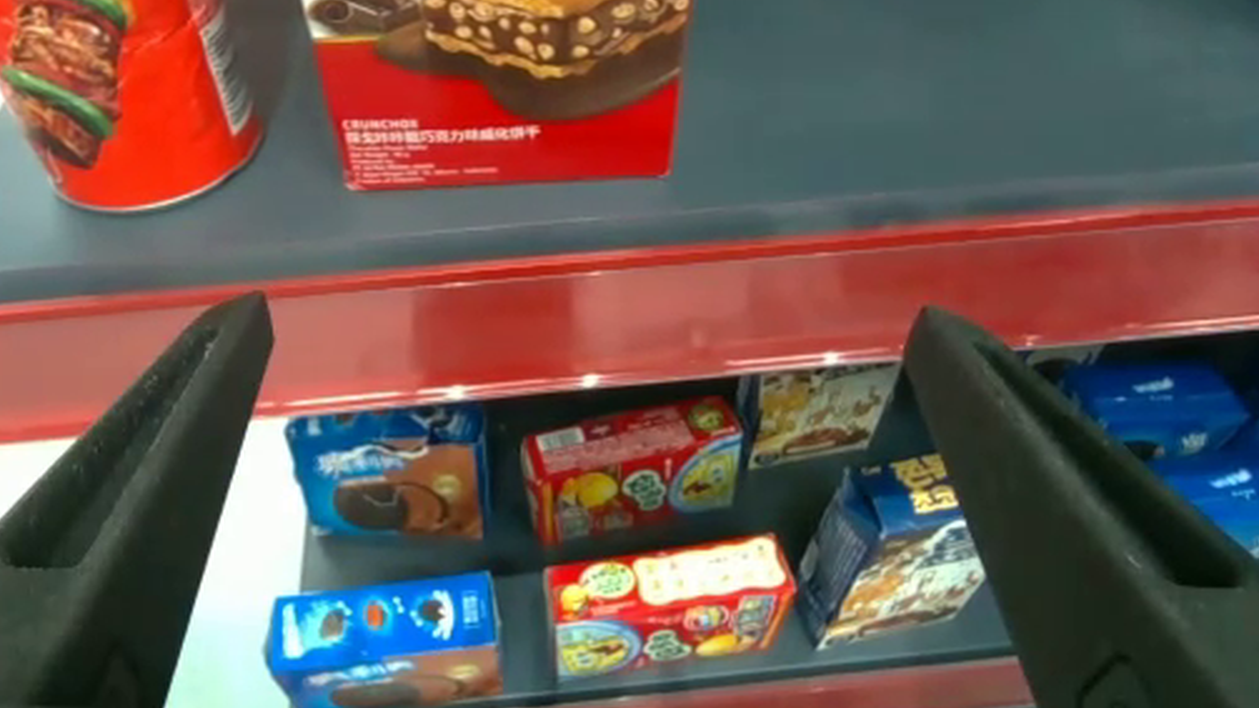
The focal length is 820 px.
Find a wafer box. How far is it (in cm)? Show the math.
Location: (499, 23)
Edges: (316, 52), (682, 52)
Size in pixels = 682 − 316 = 366 px
Physical size ≈ 9.3 cm
Depth = focal length × physical size / size in pixels = 820 × 9.3 / 366 = 20.8 cm
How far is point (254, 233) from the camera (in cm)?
22.9
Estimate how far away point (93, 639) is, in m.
0.08
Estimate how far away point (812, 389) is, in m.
0.57
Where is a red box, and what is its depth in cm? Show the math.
Location: (677, 604)
Edges: (553, 624), (793, 588)
Size in pixels = √((793 − 553)² + (624 − 588)²) = 243 px
Physical size ≈ 14.3 cm
Depth = focal length × physical size / size in pixels = 820 × 14.3 / 243 = 48.3 cm
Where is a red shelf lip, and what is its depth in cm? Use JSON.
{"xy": [619, 316], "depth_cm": 22.7}
